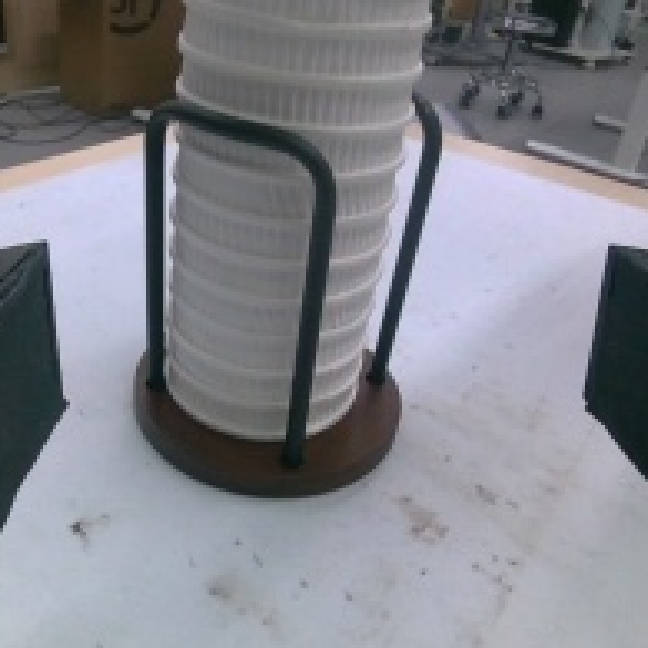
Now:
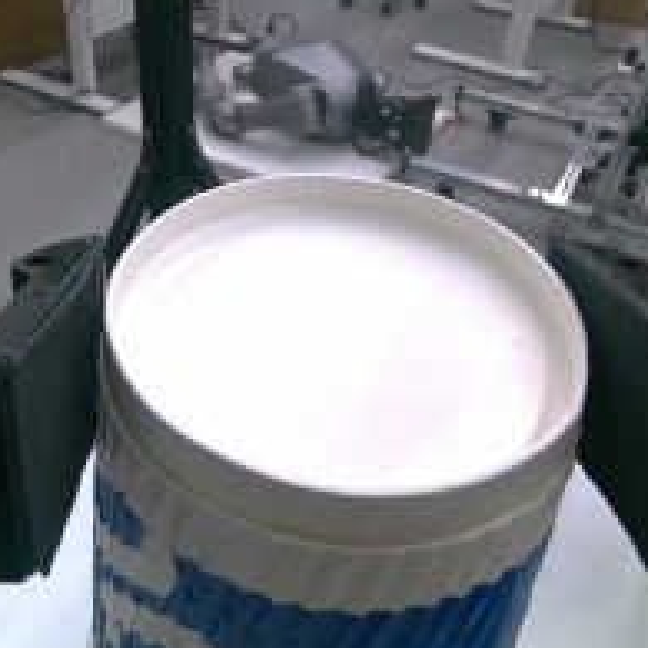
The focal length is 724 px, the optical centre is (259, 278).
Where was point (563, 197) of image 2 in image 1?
out of view
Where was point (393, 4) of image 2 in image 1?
[510, 111]
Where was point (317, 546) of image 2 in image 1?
out of view
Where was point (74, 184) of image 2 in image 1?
hidden
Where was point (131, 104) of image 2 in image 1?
hidden
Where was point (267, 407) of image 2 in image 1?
out of view
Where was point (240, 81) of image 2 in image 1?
hidden
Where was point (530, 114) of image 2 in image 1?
hidden
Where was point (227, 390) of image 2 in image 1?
out of view
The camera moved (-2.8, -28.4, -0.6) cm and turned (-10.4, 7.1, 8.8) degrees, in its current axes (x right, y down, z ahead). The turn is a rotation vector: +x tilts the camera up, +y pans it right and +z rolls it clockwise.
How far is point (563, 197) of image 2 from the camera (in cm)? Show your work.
In image 1: out of view, so can't triangulate
Estimated depth ≈ 191.9 cm
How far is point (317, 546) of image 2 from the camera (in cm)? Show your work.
In image 1: out of view, so can't triangulate
Estimated depth ≈ 6.9 cm
